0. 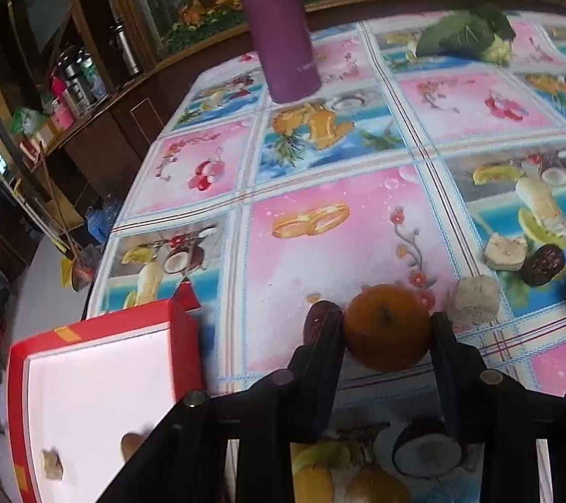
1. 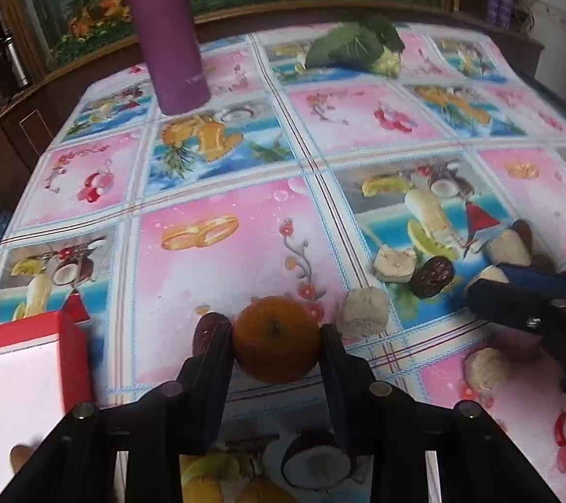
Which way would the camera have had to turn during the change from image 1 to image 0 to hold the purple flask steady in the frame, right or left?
Right
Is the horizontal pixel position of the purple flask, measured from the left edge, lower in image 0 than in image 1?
No
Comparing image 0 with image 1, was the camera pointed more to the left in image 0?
Yes
